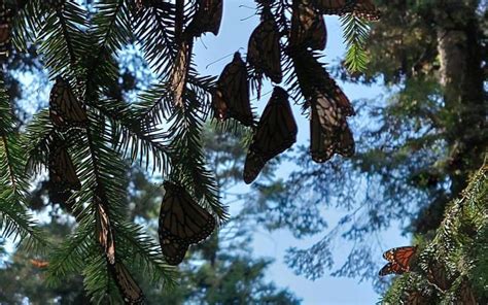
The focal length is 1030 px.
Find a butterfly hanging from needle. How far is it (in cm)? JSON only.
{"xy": [398, 260], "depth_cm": 94.5}
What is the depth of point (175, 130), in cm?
75.8
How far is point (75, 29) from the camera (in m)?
0.723
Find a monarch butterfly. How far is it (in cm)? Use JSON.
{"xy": [271, 134], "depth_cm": 61.7}
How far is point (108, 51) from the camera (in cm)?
73.0
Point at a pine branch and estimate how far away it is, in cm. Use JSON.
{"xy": [355, 41], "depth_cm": 81.4}
